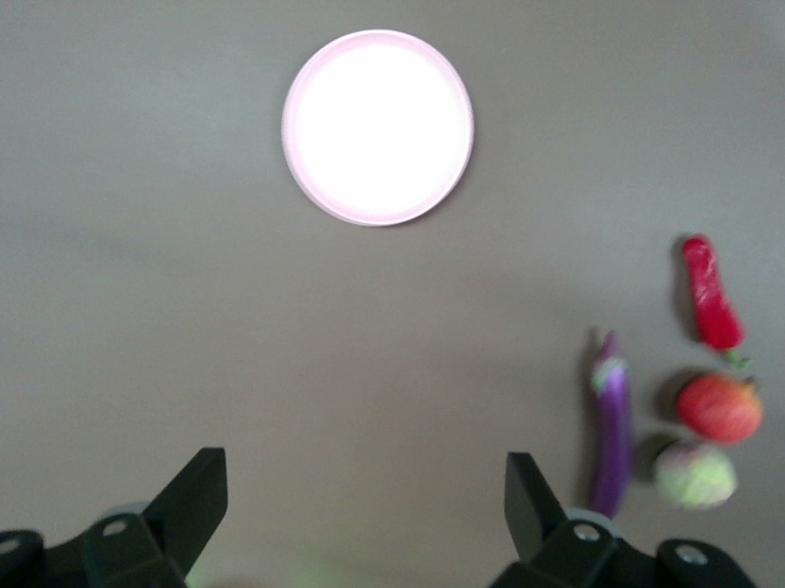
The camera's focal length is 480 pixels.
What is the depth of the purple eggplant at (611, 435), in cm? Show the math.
Real size ≈ 22.4 cm
Opposite edges: (611, 517), (613, 332)
Size in pixels = √((613 - 611)² + (517 - 332)²) = 185 px
Depth = focal length · real size / size in pixels = 480 · 22.4 / 185 = 58.1 cm
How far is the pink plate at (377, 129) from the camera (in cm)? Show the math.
Real size ≈ 19.5 cm
Opposite edges: (377, 31), (377, 224)
Size in pixels = 224 - 31 = 193 px
Depth = focal length · real size / size in pixels = 480 · 19.5 / 193 = 48.5 cm
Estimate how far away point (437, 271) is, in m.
0.550
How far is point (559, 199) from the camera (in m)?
0.530
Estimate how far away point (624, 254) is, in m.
0.541
